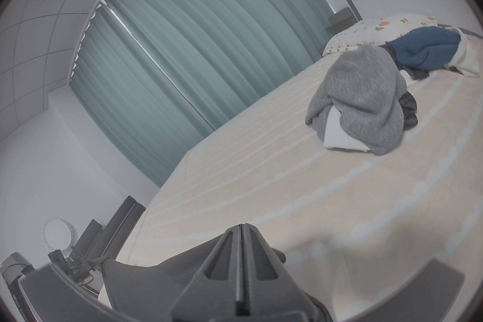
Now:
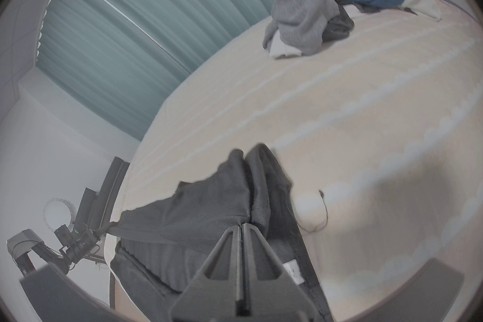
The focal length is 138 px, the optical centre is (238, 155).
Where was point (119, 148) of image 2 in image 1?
[134, 188]
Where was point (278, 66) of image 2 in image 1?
[337, 164]
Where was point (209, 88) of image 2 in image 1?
[238, 164]
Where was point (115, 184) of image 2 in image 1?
[123, 223]
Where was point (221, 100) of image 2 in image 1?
[257, 195]
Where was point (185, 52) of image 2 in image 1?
[211, 107]
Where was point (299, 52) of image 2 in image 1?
[365, 149]
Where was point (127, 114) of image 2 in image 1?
[148, 157]
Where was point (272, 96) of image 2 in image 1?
[339, 225]
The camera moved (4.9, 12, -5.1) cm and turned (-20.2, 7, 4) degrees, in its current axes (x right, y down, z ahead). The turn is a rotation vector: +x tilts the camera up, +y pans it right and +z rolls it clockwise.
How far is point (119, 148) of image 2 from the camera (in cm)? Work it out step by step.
Same point in image 1: (134, 188)
Lens distortion: too large to triangulate
Estimated depth ≈ 182.4 cm
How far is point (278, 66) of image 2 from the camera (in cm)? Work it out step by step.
Same point in image 1: (337, 164)
Lens distortion: too large to triangulate
Estimated depth ≈ 25.2 cm
